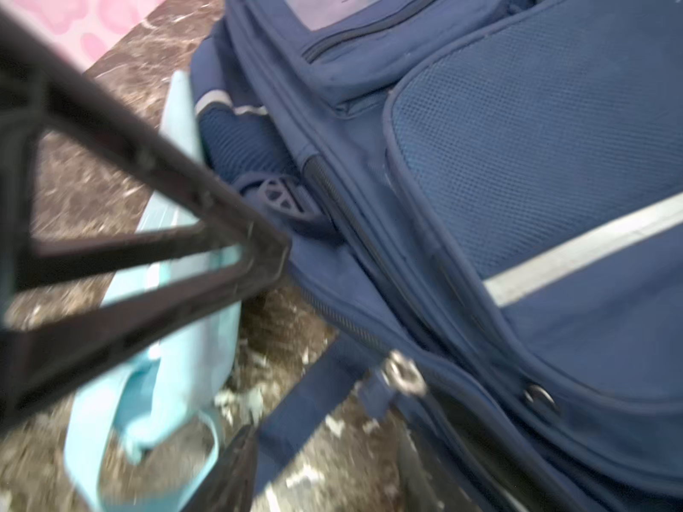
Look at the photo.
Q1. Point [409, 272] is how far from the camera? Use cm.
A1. 12.5

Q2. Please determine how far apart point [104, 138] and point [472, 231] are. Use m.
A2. 0.114

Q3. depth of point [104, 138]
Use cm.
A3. 4.2

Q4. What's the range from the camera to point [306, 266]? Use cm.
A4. 12.2

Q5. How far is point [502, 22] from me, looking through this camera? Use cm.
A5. 14.3

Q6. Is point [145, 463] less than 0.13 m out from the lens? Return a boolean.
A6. false

